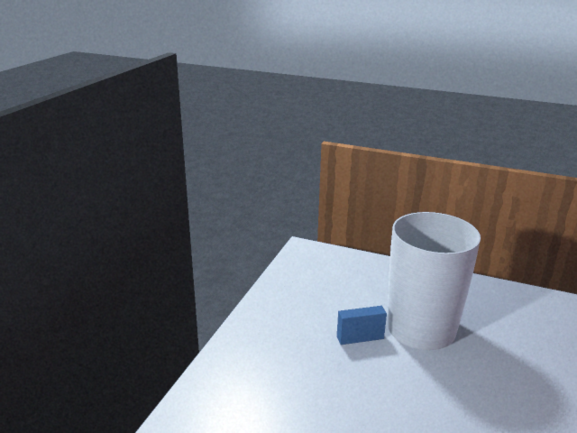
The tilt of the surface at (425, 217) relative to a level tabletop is 87°.
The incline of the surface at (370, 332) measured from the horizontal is 90°.
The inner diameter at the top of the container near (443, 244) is 13.2 cm.
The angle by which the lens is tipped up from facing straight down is 63°.
